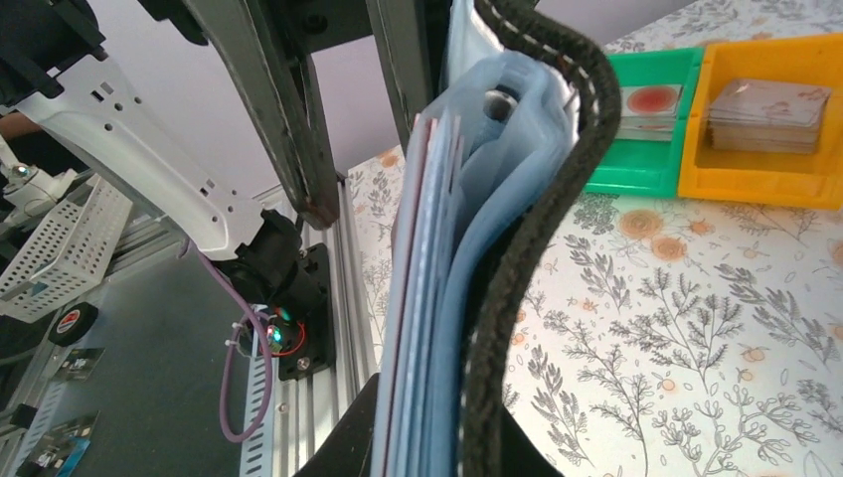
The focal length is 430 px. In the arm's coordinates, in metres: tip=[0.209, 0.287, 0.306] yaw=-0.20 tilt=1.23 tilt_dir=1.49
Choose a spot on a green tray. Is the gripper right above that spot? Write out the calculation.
Green tray: pixel (636, 171)
Where the gripper would land: below the picture
Offset right in the picture ≈ 0.137 m
Offset up in the picture ≈ 0.315 m
Picture right, in the arm's axes = (cos(yaw), sin(yaw)) = (cos(-0.20), sin(-0.20)) = (0.980, -0.199)
Picture up, in the arm's axes = (-sin(yaw), cos(yaw)) = (0.199, 0.980)
Move = offset right * picture right + offset up * picture up = 0.137 * (0.980, -0.199) + 0.315 * (0.199, 0.980) = (0.197, 0.281) m
New position = tip + move = (0.209, 0.287) + (0.197, 0.281) = (0.406, 0.568) m
Length of the move = sqrt(0.197^2 + 0.281^2) = 0.343 m
Lined up (within 0.02 m)? 0.343 >= 0.02, so no
